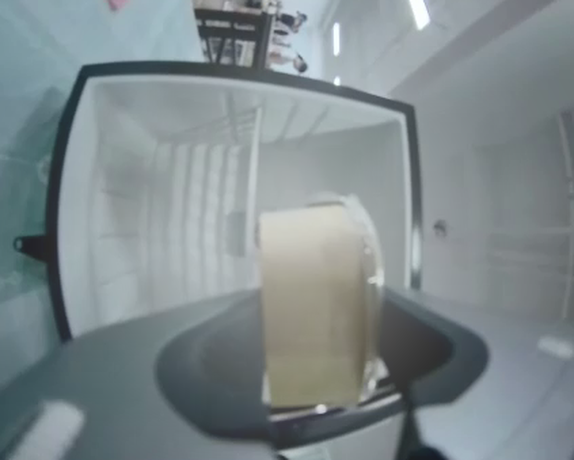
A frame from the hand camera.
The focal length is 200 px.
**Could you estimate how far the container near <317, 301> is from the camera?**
8.2 centimetres

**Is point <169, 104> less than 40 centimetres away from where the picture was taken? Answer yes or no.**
yes

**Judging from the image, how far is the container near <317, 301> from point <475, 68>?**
173.7 centimetres

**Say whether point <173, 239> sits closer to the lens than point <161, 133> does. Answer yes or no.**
no

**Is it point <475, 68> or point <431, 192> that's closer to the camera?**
point <475, 68>

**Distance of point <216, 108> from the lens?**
23.4 centimetres

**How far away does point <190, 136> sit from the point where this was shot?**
32.9 centimetres

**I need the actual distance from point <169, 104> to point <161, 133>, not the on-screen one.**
11.9 centimetres

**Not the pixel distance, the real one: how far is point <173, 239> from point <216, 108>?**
26.2 centimetres

